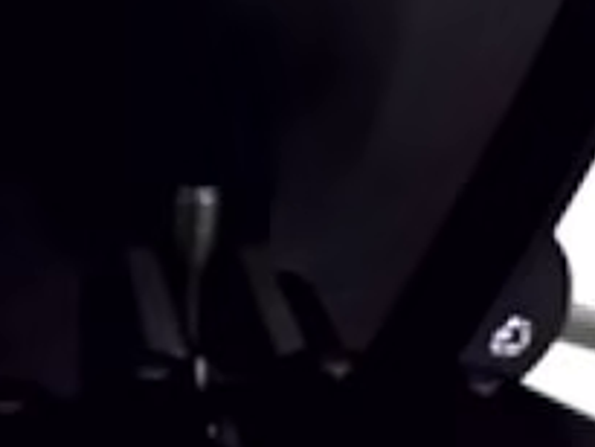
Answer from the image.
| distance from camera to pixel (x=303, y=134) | 0.17m |
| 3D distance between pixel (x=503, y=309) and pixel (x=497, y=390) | 0.05m |
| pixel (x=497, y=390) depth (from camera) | 0.14m |
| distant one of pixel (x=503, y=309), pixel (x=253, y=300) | Pixel (x=503, y=309) |
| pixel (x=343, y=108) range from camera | 0.17m |
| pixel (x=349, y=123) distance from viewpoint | 0.18m |
